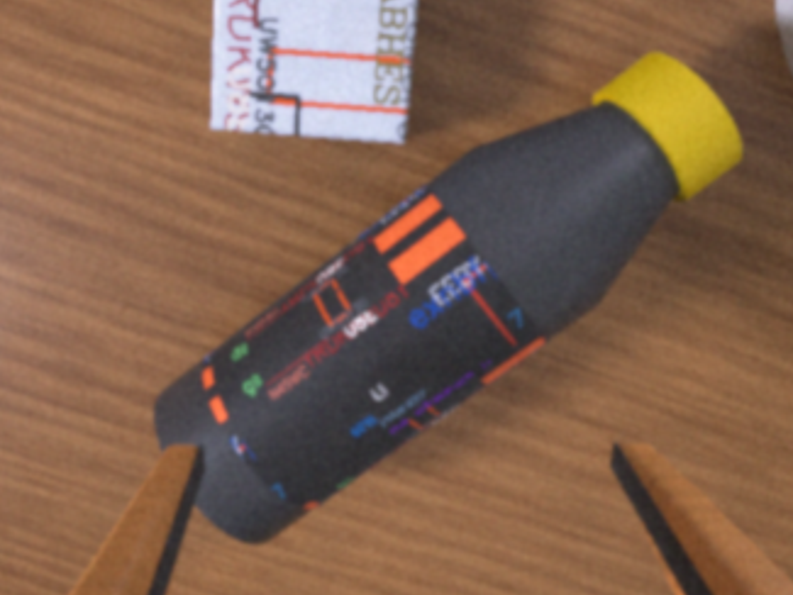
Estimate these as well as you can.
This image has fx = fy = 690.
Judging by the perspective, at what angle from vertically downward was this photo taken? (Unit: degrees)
Around 14°.
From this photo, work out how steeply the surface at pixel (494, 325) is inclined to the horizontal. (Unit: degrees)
Around 16°.
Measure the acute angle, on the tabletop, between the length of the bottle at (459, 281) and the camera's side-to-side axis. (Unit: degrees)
Around 38°.
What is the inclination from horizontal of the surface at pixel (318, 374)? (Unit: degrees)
Around 20°.
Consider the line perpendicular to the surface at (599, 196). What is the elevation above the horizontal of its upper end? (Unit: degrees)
Around 70°.
